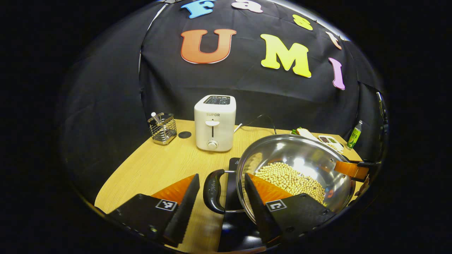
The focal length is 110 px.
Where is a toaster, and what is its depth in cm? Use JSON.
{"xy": [215, 107], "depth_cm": 27.9}
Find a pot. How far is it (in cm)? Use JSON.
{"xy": [308, 155], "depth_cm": 23.6}
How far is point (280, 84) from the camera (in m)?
0.500
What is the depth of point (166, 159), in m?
0.282
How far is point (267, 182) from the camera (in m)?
0.121
